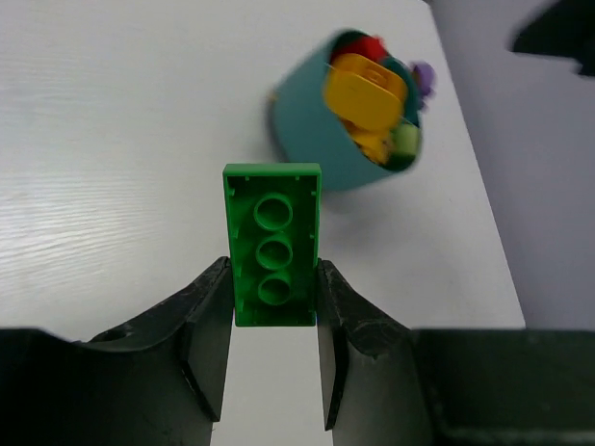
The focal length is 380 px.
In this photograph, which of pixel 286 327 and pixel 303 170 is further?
pixel 286 327

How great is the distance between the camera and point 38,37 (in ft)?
0.86

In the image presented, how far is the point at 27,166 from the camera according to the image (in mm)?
242

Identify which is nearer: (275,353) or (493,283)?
(275,353)

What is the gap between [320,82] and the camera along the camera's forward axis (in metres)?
0.34

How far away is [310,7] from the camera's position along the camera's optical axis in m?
0.48

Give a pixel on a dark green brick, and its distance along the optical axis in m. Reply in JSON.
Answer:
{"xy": [272, 243], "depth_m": 0.137}

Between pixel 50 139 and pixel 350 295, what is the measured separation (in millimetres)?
251

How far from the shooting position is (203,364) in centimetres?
9.1

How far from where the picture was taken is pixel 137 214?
11.17 inches

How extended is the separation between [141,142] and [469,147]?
629 mm

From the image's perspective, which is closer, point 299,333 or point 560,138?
point 299,333

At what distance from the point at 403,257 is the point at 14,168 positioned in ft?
1.40

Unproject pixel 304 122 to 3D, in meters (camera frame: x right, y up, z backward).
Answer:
(0.007, 0.095, -0.358)

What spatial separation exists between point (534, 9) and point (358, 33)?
55.0cm

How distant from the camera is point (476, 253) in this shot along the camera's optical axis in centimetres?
64.9

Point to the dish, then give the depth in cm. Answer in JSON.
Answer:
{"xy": [311, 134], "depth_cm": 35.5}

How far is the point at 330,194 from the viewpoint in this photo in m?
0.43

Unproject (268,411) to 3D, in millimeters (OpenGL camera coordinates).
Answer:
(-25, -163, -323)
